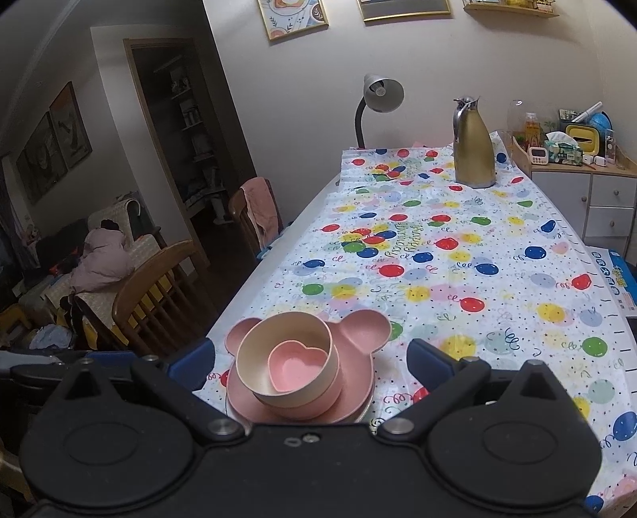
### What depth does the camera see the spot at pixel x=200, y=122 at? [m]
2.848 meters

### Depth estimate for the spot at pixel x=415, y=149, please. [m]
1.086 meters

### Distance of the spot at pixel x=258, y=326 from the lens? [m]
0.344 meters

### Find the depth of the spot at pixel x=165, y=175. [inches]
81.6 inches

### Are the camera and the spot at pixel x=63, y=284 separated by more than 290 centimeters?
no

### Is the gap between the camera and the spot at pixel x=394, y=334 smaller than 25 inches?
yes

